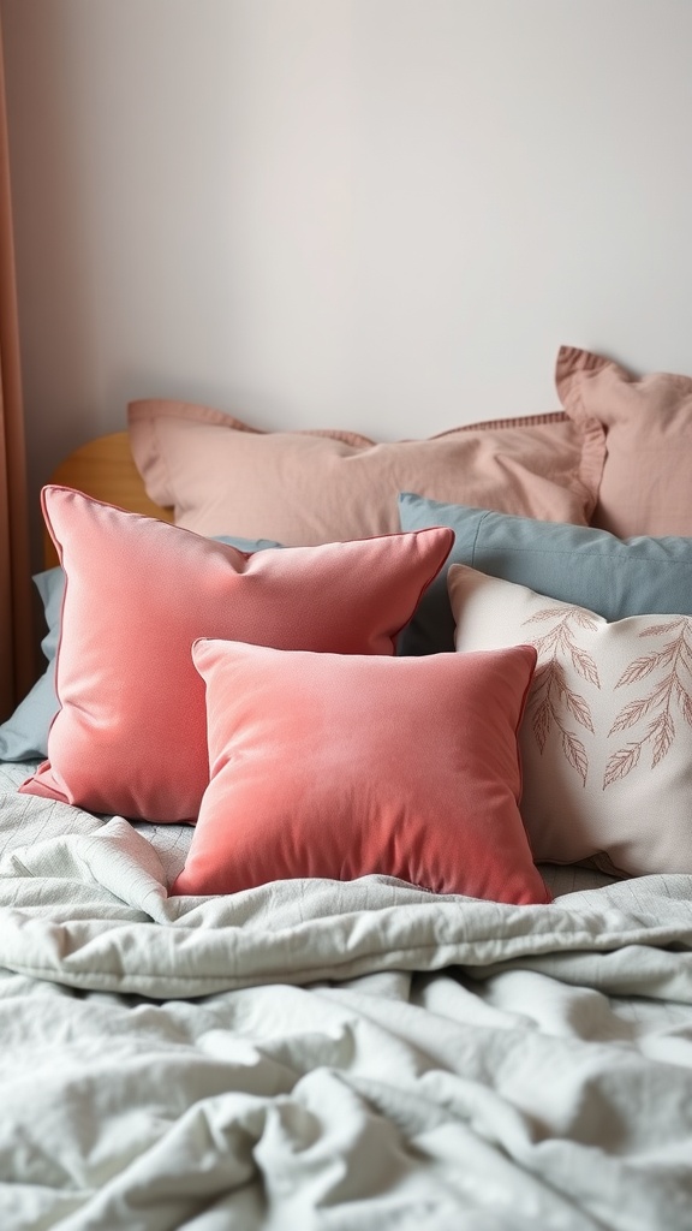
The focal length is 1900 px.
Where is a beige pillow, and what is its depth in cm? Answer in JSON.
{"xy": [355, 473], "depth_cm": 270.4}
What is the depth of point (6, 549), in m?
2.894
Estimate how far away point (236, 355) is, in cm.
297.9
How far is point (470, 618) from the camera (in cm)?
240.6
